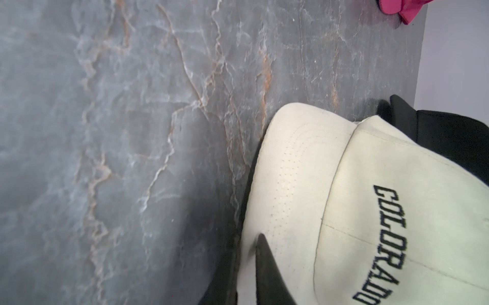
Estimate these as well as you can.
Tell me the along-axis distance from the gripper's tips to the brim located at (308, 136).
Approx. 6.0 centimeters.

am I lined up on the brim located at (308, 136) to within 3.8 centimeters
No.

